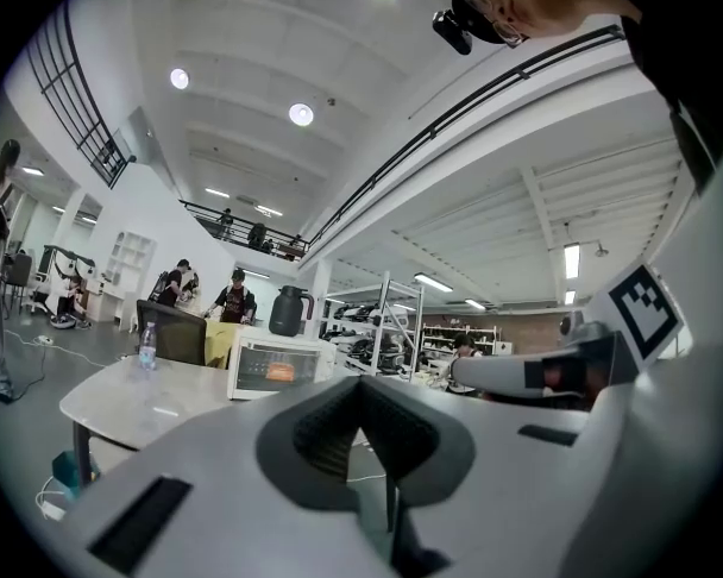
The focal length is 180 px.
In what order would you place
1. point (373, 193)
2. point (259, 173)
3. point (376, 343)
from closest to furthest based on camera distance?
1. point (376, 343)
2. point (373, 193)
3. point (259, 173)

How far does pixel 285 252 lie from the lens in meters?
5.459

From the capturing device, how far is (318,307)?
340.9cm

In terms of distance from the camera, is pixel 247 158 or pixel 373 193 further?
pixel 247 158

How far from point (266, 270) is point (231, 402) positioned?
519.5 centimetres

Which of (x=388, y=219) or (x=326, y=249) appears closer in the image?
(x=388, y=219)

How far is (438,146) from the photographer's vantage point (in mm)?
1239

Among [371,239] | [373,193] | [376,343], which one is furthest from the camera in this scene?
[371,239]

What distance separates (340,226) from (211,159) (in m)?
5.702

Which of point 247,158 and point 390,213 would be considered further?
point 247,158

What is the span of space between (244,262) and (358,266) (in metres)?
3.346

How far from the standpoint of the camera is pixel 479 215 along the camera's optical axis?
2.028 meters

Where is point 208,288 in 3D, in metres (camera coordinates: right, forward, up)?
(-3.167, 3.029, 0.014)

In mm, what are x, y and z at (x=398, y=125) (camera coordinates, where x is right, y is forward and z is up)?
(759, 2773, 3227)

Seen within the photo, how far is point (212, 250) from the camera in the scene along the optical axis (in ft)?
10.439

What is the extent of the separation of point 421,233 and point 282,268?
421.0 cm

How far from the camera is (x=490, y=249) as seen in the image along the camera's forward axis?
105.13 inches

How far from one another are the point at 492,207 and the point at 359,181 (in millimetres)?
2894

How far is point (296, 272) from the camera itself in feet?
17.821

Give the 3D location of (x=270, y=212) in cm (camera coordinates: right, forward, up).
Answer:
(-317.8, 558.6, 270.7)

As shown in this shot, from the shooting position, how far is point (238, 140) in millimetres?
3558

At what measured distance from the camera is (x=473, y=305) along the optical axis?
504.4 cm

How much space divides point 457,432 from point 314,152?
587.6 centimetres
